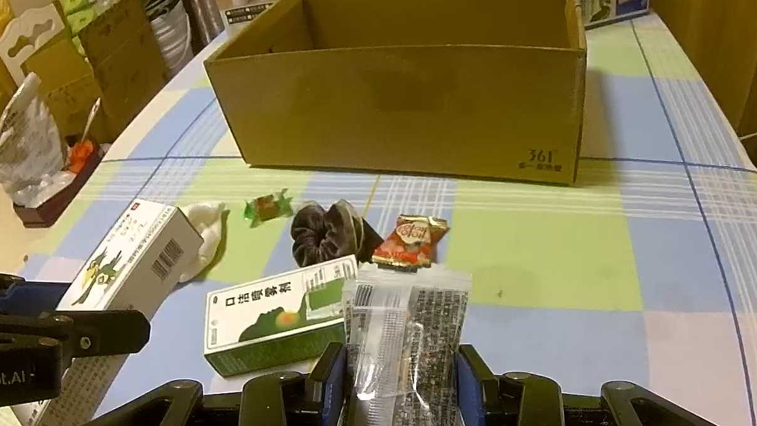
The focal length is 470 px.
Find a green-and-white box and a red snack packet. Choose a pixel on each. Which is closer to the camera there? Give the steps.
Green-and-white box: pixel (276, 319), depth ≈ 30.3 cm
Red snack packet: pixel (413, 240), depth ≈ 35.2 cm
Compare the depths: 30.3 < 35.2
Answer: green-and-white box
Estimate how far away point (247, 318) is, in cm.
30.6
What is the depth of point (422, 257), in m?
0.342
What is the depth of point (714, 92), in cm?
76.3
